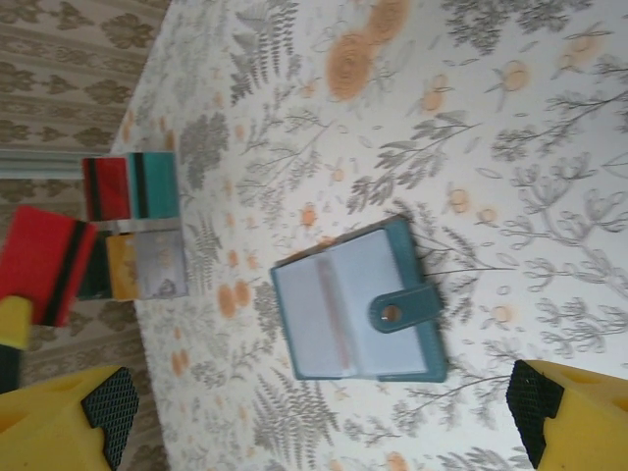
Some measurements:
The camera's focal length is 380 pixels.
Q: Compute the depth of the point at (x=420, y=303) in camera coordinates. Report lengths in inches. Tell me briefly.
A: I'd estimate 9 in.
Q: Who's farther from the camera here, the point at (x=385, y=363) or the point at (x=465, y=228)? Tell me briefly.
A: The point at (x=385, y=363) lies farther out.
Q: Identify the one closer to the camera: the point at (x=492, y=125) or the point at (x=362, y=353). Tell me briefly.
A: The point at (x=492, y=125) is the nearer one.
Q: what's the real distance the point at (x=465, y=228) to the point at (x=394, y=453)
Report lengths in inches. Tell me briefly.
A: 7 in
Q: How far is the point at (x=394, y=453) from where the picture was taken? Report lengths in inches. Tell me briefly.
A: Roughly 11 in from the viewpoint.
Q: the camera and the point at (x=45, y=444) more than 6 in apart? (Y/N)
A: N
